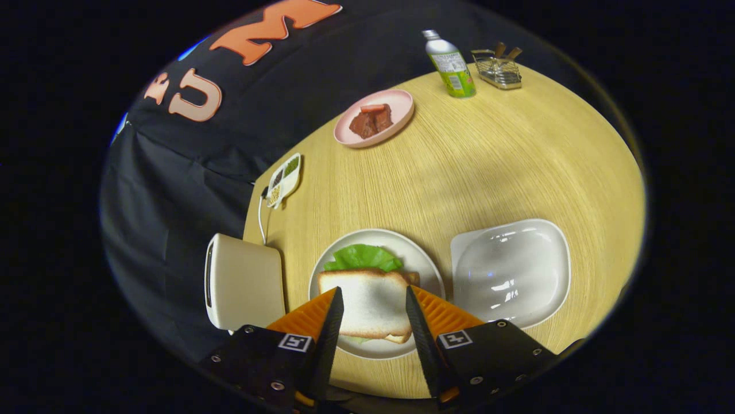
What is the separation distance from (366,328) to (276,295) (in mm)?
231

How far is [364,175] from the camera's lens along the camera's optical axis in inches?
13.50

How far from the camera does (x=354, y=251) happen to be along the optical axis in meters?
0.259

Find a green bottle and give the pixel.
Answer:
(452, 64)

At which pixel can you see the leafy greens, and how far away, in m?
[362,257], 0.251 m

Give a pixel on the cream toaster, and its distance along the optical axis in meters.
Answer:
(244, 282), 0.262 meters

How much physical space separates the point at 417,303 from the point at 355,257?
0.153m

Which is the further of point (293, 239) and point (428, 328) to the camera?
point (293, 239)

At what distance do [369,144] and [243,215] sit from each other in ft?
3.080

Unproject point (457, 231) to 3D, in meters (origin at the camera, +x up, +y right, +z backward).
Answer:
(-0.024, 0.103, -0.214)

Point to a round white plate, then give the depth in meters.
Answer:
[428,267], 0.198 meters

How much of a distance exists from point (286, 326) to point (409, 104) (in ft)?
1.469

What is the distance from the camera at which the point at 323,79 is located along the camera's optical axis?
0.438m

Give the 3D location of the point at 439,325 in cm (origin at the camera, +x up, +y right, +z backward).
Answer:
(-7.0, 3.7, -8.2)

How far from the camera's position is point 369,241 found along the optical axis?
26.0 cm

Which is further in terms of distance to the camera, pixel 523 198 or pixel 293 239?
pixel 293 239

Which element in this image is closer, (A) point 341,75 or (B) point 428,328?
(B) point 428,328

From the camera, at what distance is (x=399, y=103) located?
37.0 centimetres

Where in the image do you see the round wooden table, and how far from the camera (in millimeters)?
[488, 161], 220 millimeters

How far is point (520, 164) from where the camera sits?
7.47 inches

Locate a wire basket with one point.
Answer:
(498, 70)

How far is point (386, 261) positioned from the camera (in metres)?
0.230

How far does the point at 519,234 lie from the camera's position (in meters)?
0.161
